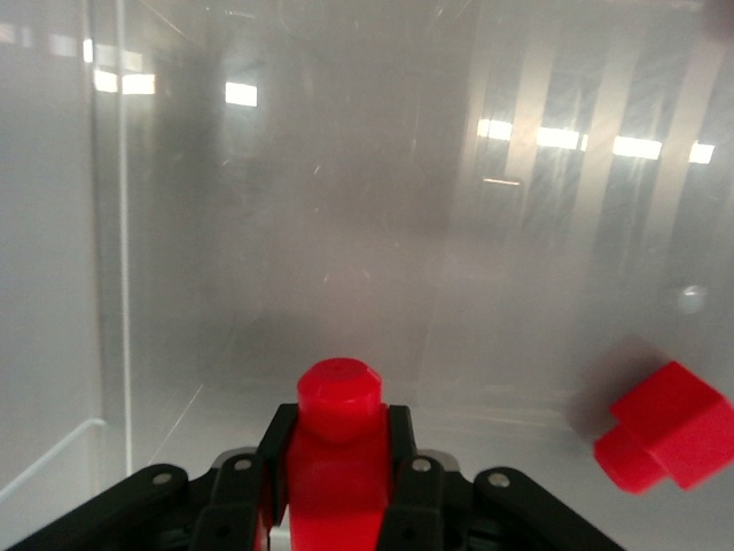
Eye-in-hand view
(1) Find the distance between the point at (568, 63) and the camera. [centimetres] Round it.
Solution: 16 cm, roughly.
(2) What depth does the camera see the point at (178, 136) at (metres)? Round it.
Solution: 0.17 m or so.
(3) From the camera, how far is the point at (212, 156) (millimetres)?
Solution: Looks like 174 mm.
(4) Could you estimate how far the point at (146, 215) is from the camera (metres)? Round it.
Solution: The depth is 0.18 m.
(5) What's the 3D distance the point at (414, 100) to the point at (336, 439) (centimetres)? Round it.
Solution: I get 12 cm.
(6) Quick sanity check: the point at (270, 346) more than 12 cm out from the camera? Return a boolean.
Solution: true
